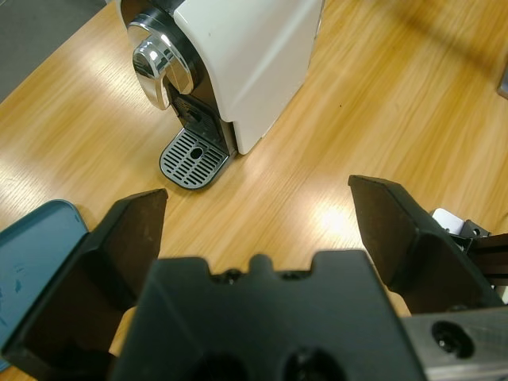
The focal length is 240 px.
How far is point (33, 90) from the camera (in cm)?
40.1
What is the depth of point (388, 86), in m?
0.39
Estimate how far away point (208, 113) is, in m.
0.26
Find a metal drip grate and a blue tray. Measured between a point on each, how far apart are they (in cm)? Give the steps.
Metal drip grate: pixel (191, 162), depth ≈ 33.7 cm
Blue tray: pixel (36, 245), depth ≈ 32.8 cm
Offset across the image ≈ 24.9 cm
Depth offset = 33.7 − 32.8 = 0.9 cm
Total distance = √(offset across the image² + depth offset²) = √(24.9² + 0.9²) = 24.9 cm
